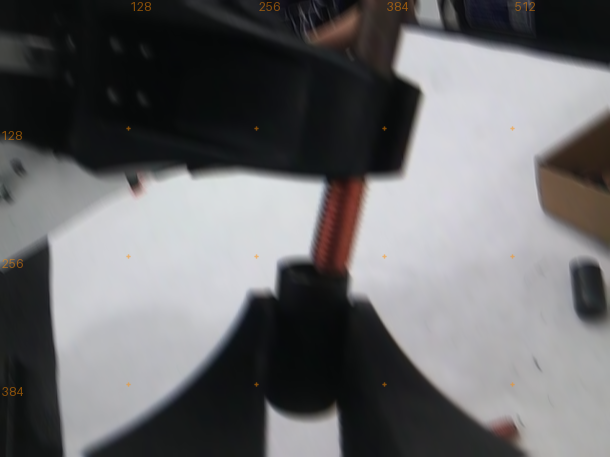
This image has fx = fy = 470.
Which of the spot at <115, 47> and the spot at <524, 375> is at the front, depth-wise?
The spot at <115, 47>.
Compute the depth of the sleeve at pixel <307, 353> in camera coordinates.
0.106 m.
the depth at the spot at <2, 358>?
0.491 m.
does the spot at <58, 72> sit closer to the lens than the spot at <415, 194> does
Yes.
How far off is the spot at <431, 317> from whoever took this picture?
0.338 m.
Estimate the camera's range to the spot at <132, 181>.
0.676 m.
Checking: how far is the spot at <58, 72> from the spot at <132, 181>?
0.605 m.
